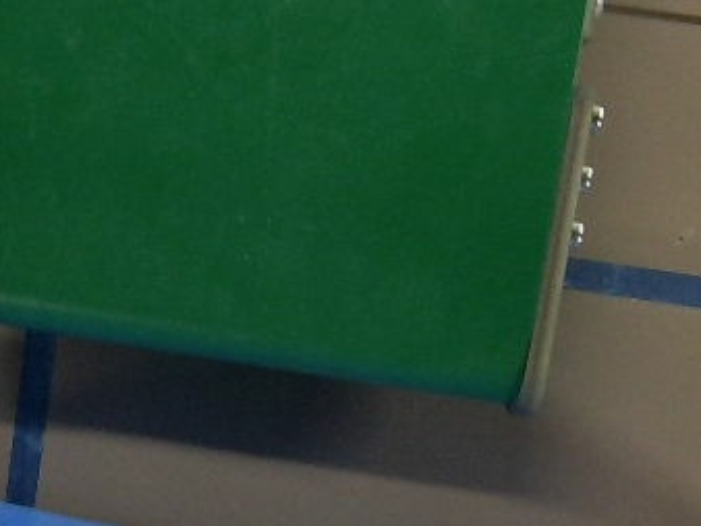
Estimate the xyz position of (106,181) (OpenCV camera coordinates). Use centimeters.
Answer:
(-5.9, -2.0, 23.1)

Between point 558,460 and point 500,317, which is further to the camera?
point 558,460

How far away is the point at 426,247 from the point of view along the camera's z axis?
232 mm

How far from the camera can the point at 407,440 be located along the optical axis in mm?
309

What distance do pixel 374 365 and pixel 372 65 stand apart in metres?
0.072

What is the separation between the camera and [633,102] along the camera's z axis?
0.300 m

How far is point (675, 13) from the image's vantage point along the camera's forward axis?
29.7 cm

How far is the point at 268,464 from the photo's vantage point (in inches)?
12.19

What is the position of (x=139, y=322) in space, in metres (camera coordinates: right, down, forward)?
(-0.052, 0.015, 0.234)

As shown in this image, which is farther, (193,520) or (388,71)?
(193,520)

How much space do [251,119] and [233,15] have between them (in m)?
0.025

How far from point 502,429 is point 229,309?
0.115m

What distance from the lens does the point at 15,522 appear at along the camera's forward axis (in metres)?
0.293

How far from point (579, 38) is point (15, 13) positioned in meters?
0.134

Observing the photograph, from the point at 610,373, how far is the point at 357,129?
130 mm

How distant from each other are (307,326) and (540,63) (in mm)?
83

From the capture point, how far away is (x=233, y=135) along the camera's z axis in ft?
0.754

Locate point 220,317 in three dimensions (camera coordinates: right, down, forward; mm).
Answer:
(-32, 13, 234)

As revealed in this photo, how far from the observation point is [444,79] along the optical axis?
22.8 centimetres

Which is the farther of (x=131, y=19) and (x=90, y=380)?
(x=90, y=380)

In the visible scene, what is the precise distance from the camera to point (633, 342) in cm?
30.6
